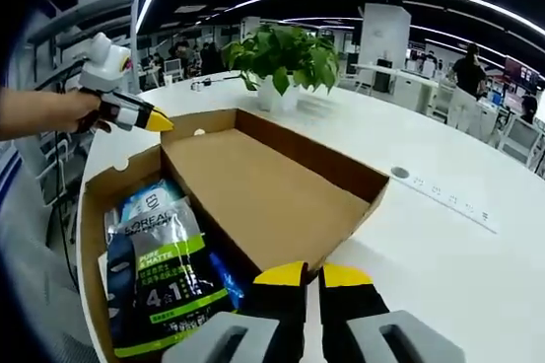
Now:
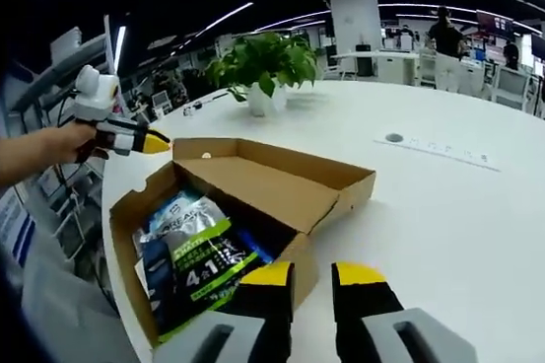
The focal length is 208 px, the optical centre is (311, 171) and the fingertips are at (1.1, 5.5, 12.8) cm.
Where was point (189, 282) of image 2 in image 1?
[149, 301]
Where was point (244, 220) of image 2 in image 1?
[218, 245]
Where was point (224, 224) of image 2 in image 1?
[197, 242]
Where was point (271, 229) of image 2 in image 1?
[244, 266]
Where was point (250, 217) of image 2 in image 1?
[224, 245]
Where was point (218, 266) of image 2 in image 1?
[182, 293]
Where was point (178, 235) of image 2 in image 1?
[147, 239]
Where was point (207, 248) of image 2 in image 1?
[174, 267]
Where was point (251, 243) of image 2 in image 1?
[223, 274]
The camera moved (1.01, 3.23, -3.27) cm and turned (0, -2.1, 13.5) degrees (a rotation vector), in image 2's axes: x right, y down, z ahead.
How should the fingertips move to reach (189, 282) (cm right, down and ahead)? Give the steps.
In image 1: (149, 301)
Lens distortion: too large to triangulate
Depth ≈ 13.8 cm
Right of the camera ≈ -10.6 cm
Down from the camera ≈ 9.5 cm
From the fingertips = (right, down, depth) - fingertips = (-10.6, 9.5, 13.8) - (1.1, 5.5, 12.8) = (-11.7, 4.0, 1.0) cm
Is that point where the fingertips would close? no
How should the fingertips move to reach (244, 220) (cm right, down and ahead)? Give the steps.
In image 1: (218, 245)
Lens distortion: too large to triangulate
Depth ≈ 20.2 cm
Right of the camera ≈ -6.9 cm
Down from the camera ≈ 5.0 cm
From the fingertips = (right, down, depth) - fingertips = (-6.9, 5.0, 20.2) - (1.1, 5.5, 12.8) = (-8.0, -0.5, 7.4) cm
Is that point where the fingertips would close? no
